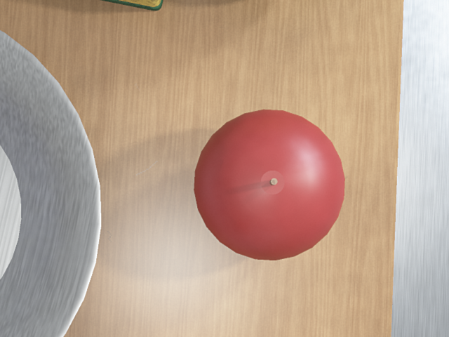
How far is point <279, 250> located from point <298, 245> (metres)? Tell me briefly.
Best guess: 0.008 m.
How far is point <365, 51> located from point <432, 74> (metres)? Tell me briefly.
Best guess: 1.003 m.
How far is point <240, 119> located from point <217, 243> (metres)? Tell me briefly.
Best guess: 0.072 m.
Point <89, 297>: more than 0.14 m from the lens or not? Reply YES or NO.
YES
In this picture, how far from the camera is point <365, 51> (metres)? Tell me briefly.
About 0.333 m.
